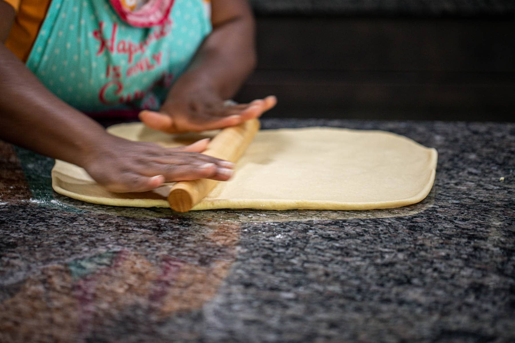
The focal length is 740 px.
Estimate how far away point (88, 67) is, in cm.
100.8
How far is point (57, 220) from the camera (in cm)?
75.5
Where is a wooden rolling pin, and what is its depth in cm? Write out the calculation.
Pixel: (218, 150)
Edges: (173, 209), (254, 119)
Apparent span = sqrt((254 - 173)^2 + (209 - 119)^2) = 121 px
Actual span: about 14.2 cm
Depth = focal length * actual span / apparent span = 740 * 14.2 / 121 = 86.8 cm
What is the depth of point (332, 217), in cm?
75.8
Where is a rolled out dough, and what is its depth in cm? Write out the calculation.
Pixel: (289, 171)
Edges: (52, 177), (435, 166)
Apparent span = sqrt((435 - 52)^2 + (177 - 166)^2) = 383 px
Actual span: about 44.5 cm
Depth = focal length * actual span / apparent span = 740 * 44.5 / 383 = 86.0 cm
